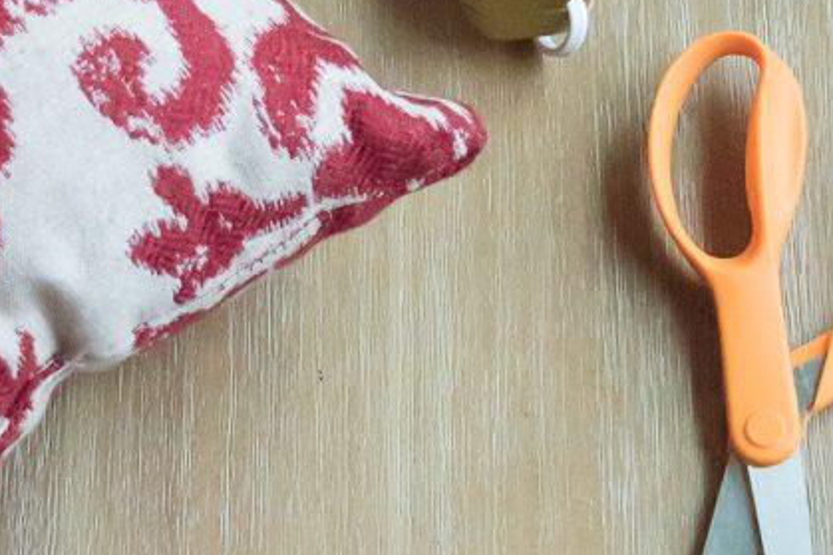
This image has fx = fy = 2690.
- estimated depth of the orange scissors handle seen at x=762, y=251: 698 mm.
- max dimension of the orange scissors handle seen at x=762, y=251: 113 mm.
